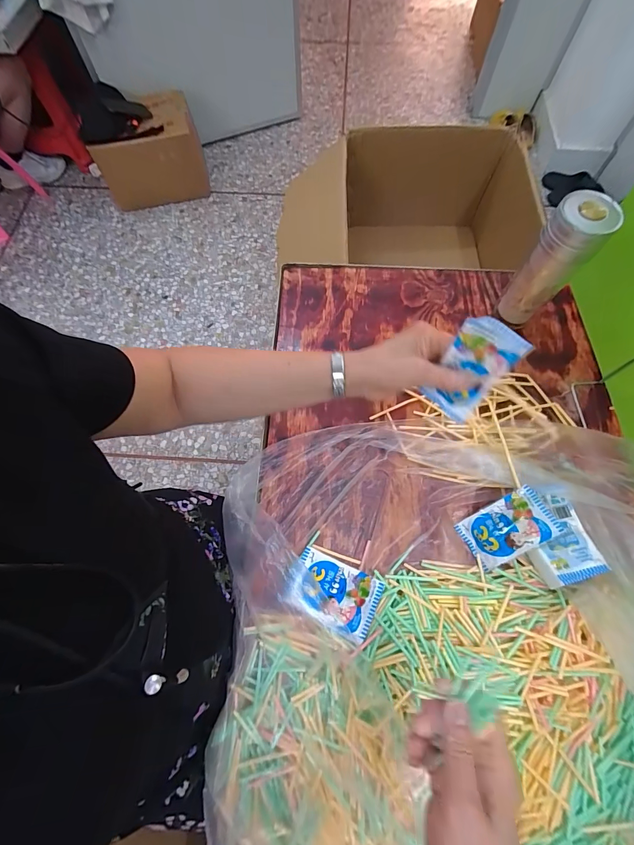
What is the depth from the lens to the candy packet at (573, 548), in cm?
42.2
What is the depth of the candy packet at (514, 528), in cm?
43.3
